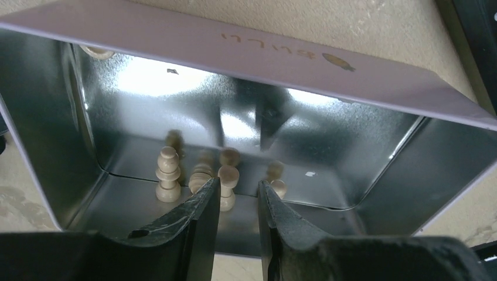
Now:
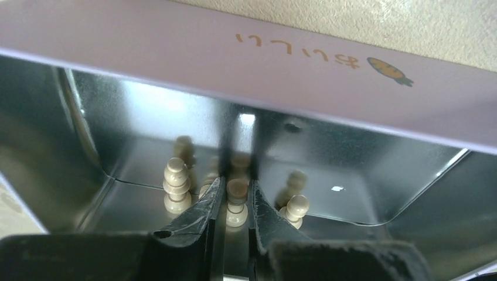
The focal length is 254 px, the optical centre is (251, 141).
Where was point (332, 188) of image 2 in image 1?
[306, 174]
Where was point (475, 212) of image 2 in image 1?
[419, 182]
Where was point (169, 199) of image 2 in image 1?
[160, 187]
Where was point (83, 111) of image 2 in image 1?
[86, 105]
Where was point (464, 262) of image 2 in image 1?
[414, 224]
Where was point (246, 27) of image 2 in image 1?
[225, 29]
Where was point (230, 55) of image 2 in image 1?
[213, 45]
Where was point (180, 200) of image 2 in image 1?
[171, 188]
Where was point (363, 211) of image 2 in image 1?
[334, 197]
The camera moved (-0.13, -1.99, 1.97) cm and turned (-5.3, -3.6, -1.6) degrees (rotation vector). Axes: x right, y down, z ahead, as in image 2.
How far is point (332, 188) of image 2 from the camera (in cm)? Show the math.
Same point in image 1: (306, 174)
Lens distortion: small
With the camera's turn undone = (306, 174) rotated by (5.3, 3.6, 1.6) degrees = (322, 152)
Shift in y = 152 - 188 = -36 px
Pixels from centre = 152 - 141 = 11 px
Depth = (focal length × move down - pixels from centre × move ahead) / shift = (254 × (-1.99) - 11 × 1.97) / (-36) = (-505.46 - 21.67) / (-36) = -527.13 / (-36) = 14.6 cm
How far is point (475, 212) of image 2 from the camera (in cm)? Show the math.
Same point in image 1: (419, 182)
Lens distortion: small
With the camera's turn undone = (419, 182) rotated by (5.3, 3.6, 1.6) degrees = (440, 165)
Shift in y = 165 - 212 = -47 px
Pixels from centre = 165 - 141 = 24 px
Depth = (focal length × move down - pixels from centre × move ahead) / shift = (254 × (-1.99) - 24 × 1.97) / (-47) = (-505.46 - 47.28) / (-47) = -552.74 / (-47) = 11.8 cm
